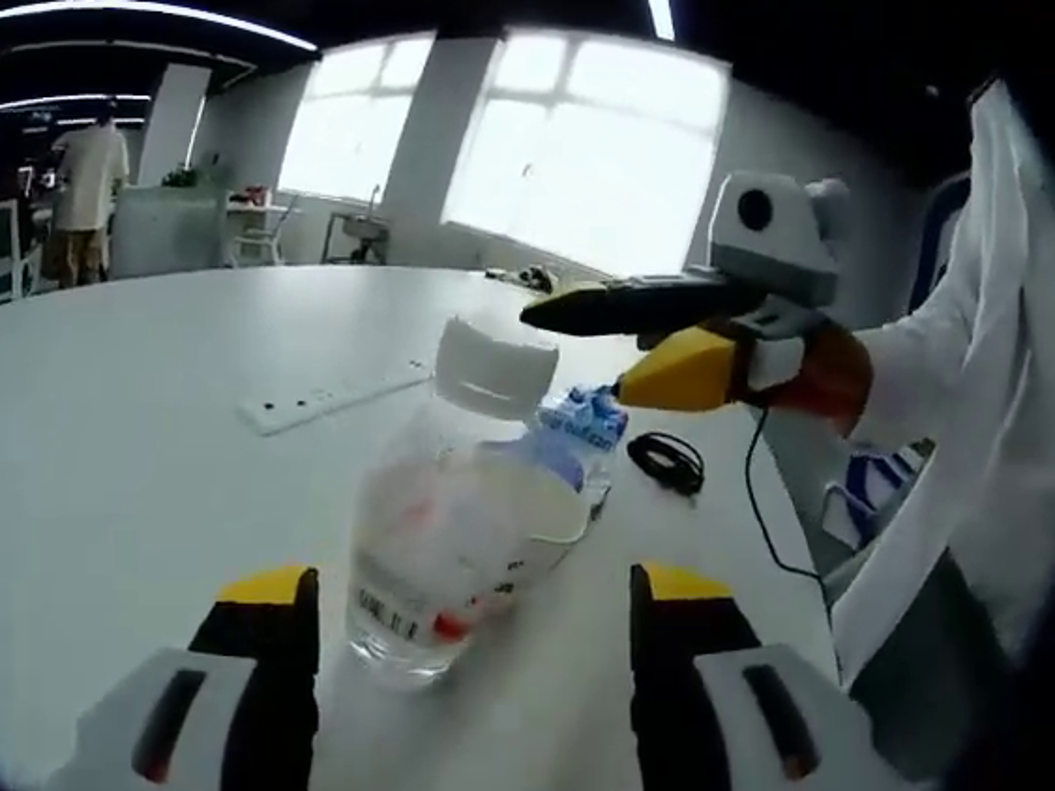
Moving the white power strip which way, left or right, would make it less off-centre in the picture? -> right
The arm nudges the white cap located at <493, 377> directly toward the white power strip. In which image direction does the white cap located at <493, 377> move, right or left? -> left
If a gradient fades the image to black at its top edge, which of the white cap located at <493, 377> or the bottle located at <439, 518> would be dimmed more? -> the white cap
